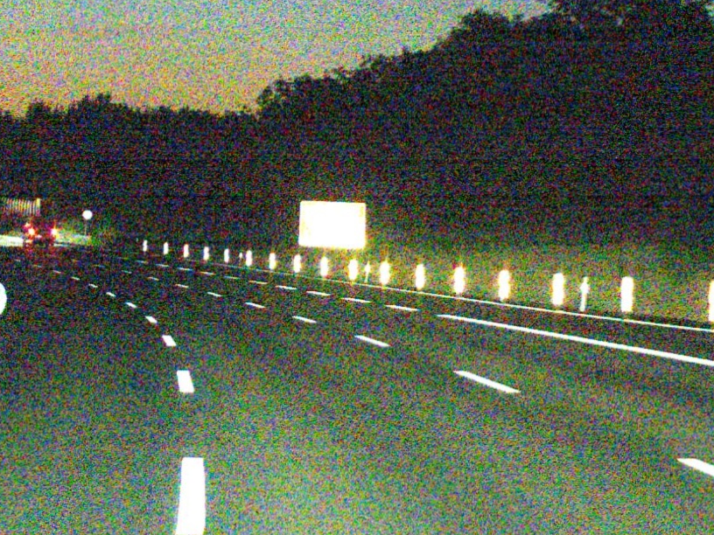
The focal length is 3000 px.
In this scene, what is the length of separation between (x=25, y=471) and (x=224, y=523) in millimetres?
4463

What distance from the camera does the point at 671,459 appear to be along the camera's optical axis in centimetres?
2306

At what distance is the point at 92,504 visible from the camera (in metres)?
18.4

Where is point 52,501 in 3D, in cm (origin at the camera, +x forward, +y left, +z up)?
(1868, 190, -145)

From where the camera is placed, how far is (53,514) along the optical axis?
17949 mm

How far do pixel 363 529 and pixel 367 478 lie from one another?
3741 mm

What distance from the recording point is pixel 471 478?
20.9 meters

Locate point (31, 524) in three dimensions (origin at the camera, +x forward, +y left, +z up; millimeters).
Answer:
(17127, 1866, -1462)

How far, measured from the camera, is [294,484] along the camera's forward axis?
20408mm

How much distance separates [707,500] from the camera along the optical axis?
19.1 metres

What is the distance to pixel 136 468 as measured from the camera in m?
21.6

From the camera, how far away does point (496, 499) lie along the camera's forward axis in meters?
19.1

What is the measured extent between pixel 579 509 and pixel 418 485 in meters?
1.99

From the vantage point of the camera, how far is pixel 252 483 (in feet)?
66.9

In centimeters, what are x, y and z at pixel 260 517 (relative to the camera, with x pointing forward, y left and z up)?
(1786, 58, -148)
